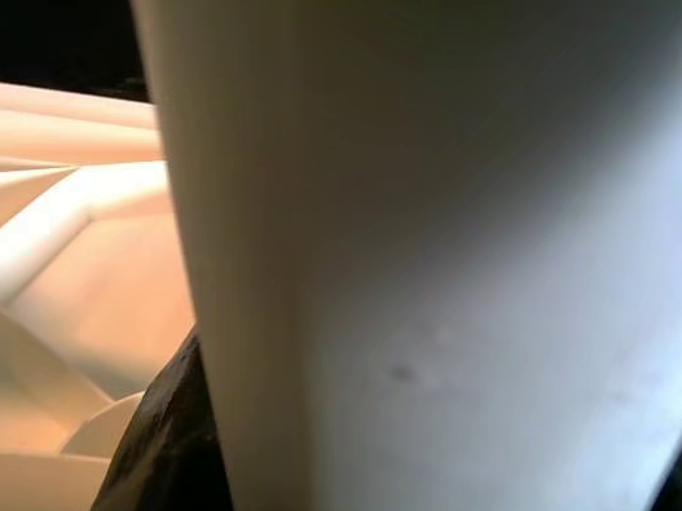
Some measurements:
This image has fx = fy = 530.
Is the spot at (x=502, y=70) out past 70 mm from the camera? Answer yes or no.
Answer:
no
What depth would a depth sensor at the camera report for the spot at (x=184, y=414) in mm? Tell me briefly.
Answer:
I'd estimate 63 mm.
Say whether the spot at (x=264, y=497) is located less than 36 mm from the camera that shot this. Answer yes or no.
Answer:
no
Compute the depth of the spot at (x=317, y=273) in camera coordinates. [mm] Tell me briefly.
Answer:
I'd say 54 mm.
how far away is the spot at (x=492, y=265) from the camera in this shot
[mm] Tell me briefly.
Answer:
The camera is 52 mm from the spot at (x=492, y=265).
